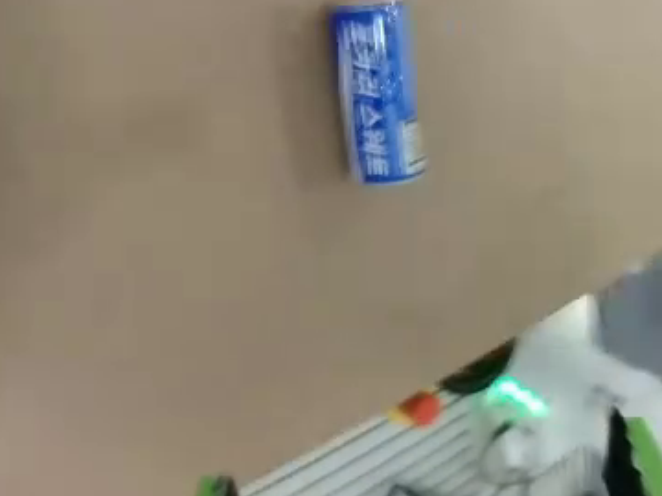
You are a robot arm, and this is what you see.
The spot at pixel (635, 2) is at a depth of 615 mm.
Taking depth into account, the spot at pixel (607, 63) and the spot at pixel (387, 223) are 298 mm apart.
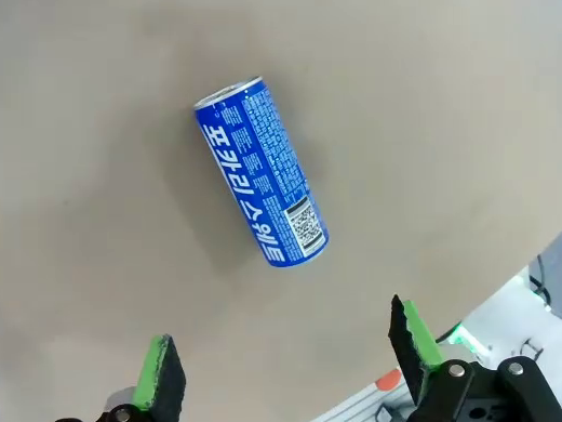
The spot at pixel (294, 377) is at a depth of 364 mm.
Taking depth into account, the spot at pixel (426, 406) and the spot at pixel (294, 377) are 298 mm apart.
